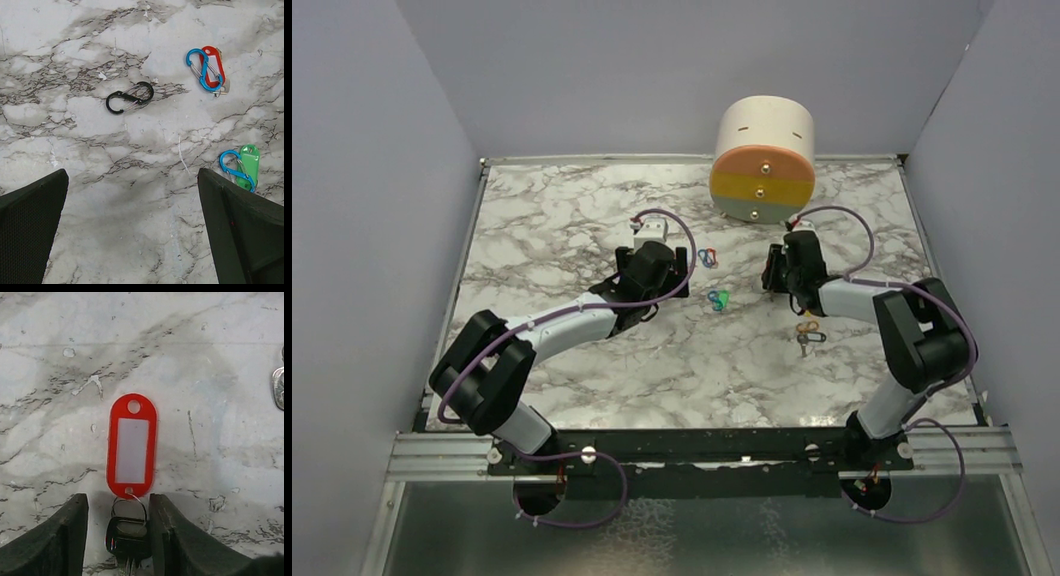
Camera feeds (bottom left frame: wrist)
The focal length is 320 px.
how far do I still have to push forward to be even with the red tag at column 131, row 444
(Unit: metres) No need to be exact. roughly 0.02 metres
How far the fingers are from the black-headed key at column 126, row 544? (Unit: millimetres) roughly 23 millimetres
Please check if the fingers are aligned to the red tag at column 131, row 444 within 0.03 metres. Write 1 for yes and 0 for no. 1
